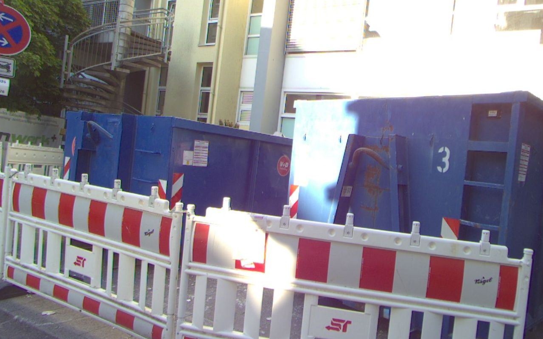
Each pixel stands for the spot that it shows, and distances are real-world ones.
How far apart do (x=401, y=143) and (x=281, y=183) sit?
110 inches

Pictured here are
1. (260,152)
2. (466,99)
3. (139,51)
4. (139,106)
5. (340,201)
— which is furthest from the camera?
(139,106)

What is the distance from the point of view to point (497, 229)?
296 cm

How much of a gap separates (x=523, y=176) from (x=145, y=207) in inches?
150

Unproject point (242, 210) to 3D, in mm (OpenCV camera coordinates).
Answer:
(-382, 524, 5587)

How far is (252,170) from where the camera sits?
5.61m

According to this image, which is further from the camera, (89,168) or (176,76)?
(176,76)

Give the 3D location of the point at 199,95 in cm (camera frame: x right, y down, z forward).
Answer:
(-221, -220, 1330)

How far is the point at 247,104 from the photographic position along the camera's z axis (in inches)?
519

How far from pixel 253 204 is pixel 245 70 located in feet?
27.1

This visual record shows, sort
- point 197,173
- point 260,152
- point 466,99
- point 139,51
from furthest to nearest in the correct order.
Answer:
point 139,51 > point 466,99 > point 260,152 > point 197,173

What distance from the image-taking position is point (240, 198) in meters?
5.51

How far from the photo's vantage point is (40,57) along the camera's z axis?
10.3 meters

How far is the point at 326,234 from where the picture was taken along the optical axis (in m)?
4.17

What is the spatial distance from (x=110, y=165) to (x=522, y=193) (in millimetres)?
4575

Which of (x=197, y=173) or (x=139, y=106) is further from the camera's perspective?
(x=139, y=106)

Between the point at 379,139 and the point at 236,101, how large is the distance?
9.87 metres

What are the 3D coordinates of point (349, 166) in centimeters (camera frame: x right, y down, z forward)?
(72, -3, 381)

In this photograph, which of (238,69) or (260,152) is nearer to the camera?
(260,152)

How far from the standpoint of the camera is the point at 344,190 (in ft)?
12.7

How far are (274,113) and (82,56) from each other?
6451 millimetres

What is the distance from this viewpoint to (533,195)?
3.40 metres

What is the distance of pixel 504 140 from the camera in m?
3.08
